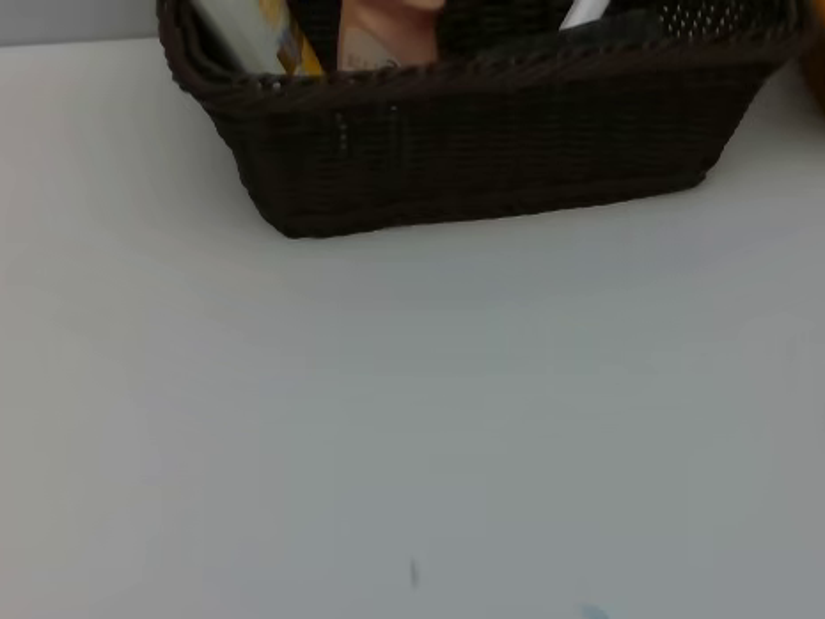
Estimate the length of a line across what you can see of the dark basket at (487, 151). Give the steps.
Physical size ≈ 19.9 cm
Edge pixels: (212, 118), (740, 118)
Size in the image = 740 - 212 = 528 px
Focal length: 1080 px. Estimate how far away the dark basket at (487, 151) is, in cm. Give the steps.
Depth = focal length × physical size / size in the image = 1080 × 19.9 / 528 = 40.7 cm
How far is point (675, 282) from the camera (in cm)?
42.9
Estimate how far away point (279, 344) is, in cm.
39.4
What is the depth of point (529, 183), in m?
0.427
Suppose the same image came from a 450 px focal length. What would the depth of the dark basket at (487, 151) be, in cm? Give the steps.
Depth = focal length × physical size / size in the image = 450 × 19.9 / 528 = 17.0 cm
